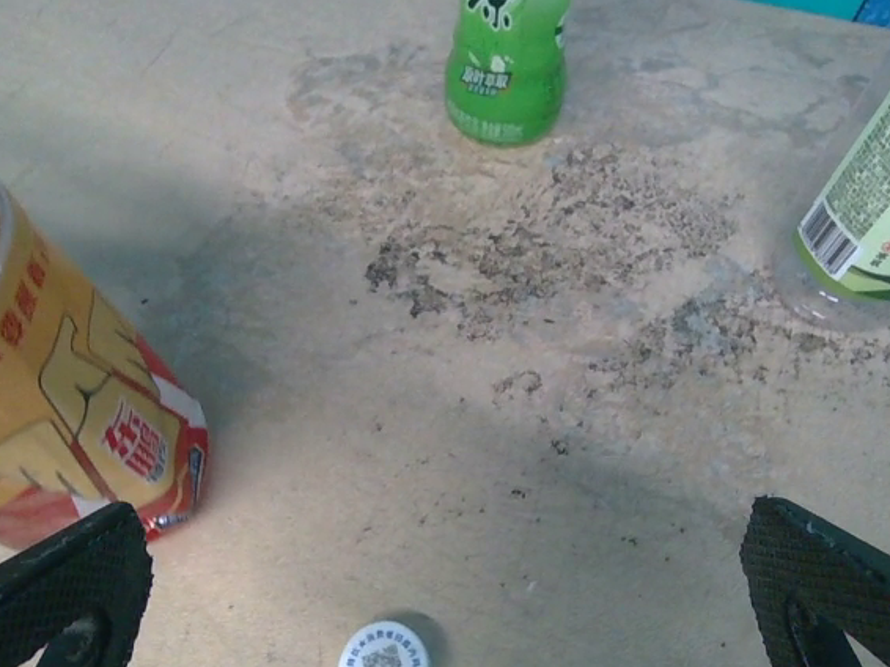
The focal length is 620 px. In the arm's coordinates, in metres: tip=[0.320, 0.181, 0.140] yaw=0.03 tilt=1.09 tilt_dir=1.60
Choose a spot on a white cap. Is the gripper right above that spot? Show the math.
White cap: pixel (384, 666)
Going straight down, the gripper lands at: (450, 650)
Error right in the image ≈ -0.021 m
Error up in the image ≈ -0.006 m
Image right, in the arm's axes = (cos(yaw), sin(yaw)) = (cos(0.03), sin(0.03)) = (1.000, 0.030)
Image up, in the arm's axes = (-sin(yaw), cos(yaw)) = (-0.030, 1.000)
Move = error right × image right + error up × image up = -0.021 × (1.000, 0.030) + (-0.006) × (-0.030, 1.000) = (-0.021, -0.007) m
Target = tip + move = (0.320, 0.181) + (-0.021, -0.007) = (0.299, 0.174) m
Length of the move = √((-0.021)² + (-0.007)²) = 0.022 m
Lined up (within 0.02 m)? 0.022 ≥ 0.02, so no
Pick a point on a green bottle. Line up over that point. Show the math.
Green bottle: pixel (507, 58)
Going straight down, the gripper lands at: (450, 650)
Error right in the image ≈ 0.030 m
Error up in the image ≈ 0.249 m
Image right, in the arm's axes = (cos(yaw), sin(yaw)) = (cos(0.03), sin(0.03)) = (1.000, 0.030)
Image up, in the arm's axes = (-sin(yaw), cos(yaw)) = (-0.030, 1.000)
Move = error right × image right + error up × image up = 0.030 × (1.000, 0.030) + 0.249 × (-0.030, 1.000) = (0.023, 0.250) m
Target = tip + move = (0.320, 0.181) + (0.023, 0.250) = (0.343, 0.431) m
Length of the move = √(0.023² + 0.250²) = 0.251 m
Lined up before the move (within 0.02 m)? 0.251 ≥ 0.02, so no
